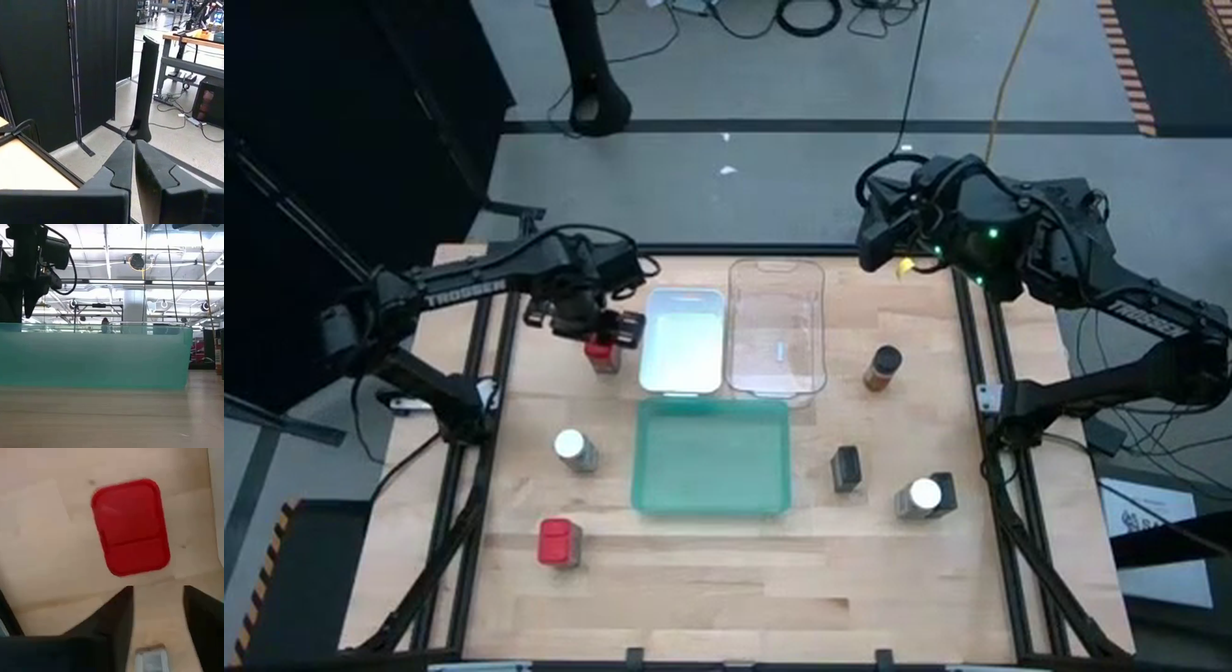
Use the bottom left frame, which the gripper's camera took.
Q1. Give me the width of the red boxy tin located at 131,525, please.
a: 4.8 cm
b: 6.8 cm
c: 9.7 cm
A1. a

